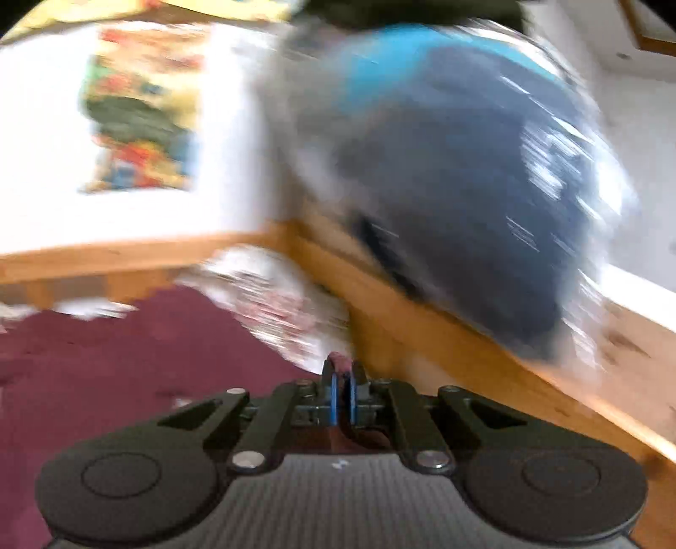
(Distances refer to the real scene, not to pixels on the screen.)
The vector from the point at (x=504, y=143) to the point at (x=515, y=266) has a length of 7.5 centimetres.
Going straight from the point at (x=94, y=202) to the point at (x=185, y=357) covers 39.2 centimetres.
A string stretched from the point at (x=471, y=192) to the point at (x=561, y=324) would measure 9.5 centimetres.
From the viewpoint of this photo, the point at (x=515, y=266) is 15.2 centimetres away.
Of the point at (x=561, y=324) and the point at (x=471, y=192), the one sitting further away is the point at (x=471, y=192).
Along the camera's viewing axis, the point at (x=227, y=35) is 43.9 centimetres out.
